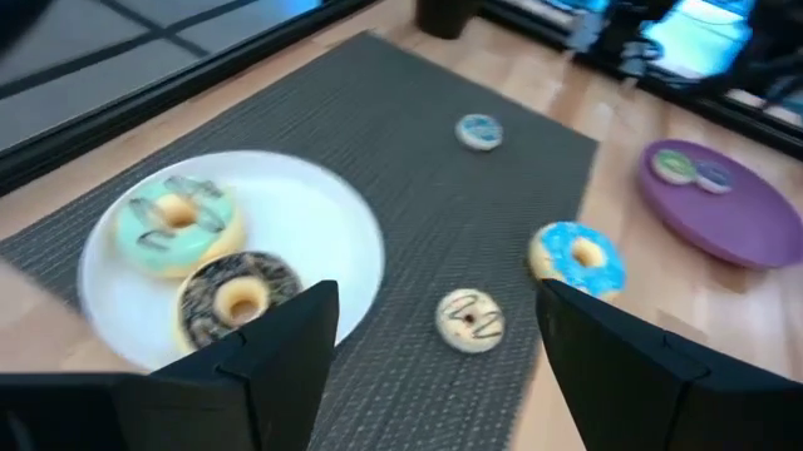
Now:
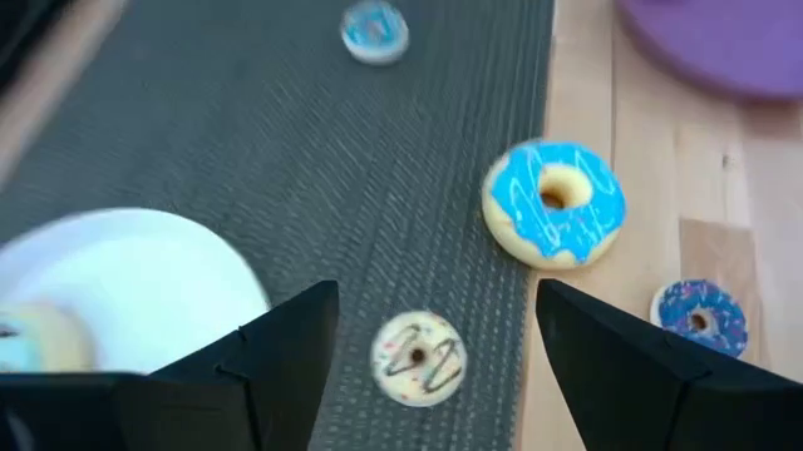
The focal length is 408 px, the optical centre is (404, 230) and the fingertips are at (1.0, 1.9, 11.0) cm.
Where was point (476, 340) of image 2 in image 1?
[508, 328]
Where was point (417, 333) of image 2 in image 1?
[474, 301]
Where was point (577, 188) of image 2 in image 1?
[597, 257]
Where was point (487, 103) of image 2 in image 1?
[545, 197]
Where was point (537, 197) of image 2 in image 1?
[570, 252]
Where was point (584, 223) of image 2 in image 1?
[598, 276]
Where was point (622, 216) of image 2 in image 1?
[624, 284]
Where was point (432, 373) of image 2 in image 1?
[481, 327]
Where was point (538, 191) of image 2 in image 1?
[571, 250]
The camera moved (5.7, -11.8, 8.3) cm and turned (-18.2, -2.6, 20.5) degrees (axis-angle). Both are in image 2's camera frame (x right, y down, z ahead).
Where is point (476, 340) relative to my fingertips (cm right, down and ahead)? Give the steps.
Same point in image 1: (508, 328)
Lens distortion: small
Corrected for the turn = (508, 328) rotated by (18.2, 2.6, -20.5) degrees = (531, 154)
Shift in y = 154 - 340 = -186 px
Pixels from centre = 154 - 230 = -76 px
Depth = (focal length * move down - pixels from centre * move ahead) / shift = (408 * (-11.8) - (-76) * 8.3) / (-186) = (-4814.4 - (-630.8)) / (-186) = -4183.6 / (-186) = 22.5 cm
Right of the camera = (x - centre x) * depth / focal length = (476 - 404) * 22.5 / 408 = 4.0 cm
Down from the camera = (y - centre y) * depth / focal length = (340 - 230) * 22.5 / 408 = 6.1 cm
Offset = (right, down, depth) - fingertips = (4.0, 6.1, 22.5) - (1.0, 1.9, 11.0) = (3.0, 4.2, 11.5) cm
Between the fingers? no
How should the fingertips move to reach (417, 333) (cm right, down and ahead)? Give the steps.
Same point in image 1: (474, 301)
Lens distortion: small
Corrected for the turn = (474, 301) rotated by (18.2, 2.6, -20.5) degrees = (491, 140)
Shift in y = 140 - 333 = -193 px
Pixels from centre = 140 - 230 = -90 px
Depth = (focal length * move down - pixels from centre * move ahead) / shift = (408 * (-11.8) - (-90) * 8.3) / (-193) = (-4814.4 - (-747)) / (-193) = -4067.4 / (-193) = 21.1 cm
Right of the camera = (x - centre x) * depth / focal length = (417 - 404) * 21.1 / 408 = 0.7 cm
Down from the camera = (y - centre y) * depth / focal length = (333 - 230) * 21.1 / 408 = 5.3 cm
Offset = (right, down, depth) - fingertips = (0.7, 5.3, 21.1) - (1.0, 1.9, 11.0) = (-0.3, 3.4, 10.1) cm
Between the fingers? no
